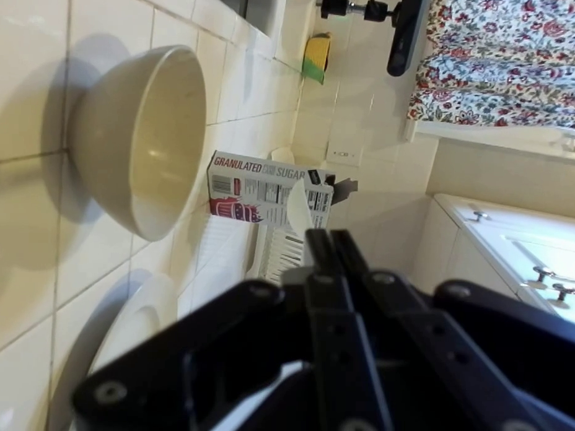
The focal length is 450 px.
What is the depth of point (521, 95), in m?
1.299
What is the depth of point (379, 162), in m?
1.484
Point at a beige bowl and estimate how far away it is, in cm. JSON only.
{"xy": [145, 176], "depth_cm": 33.4}
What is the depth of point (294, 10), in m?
1.016
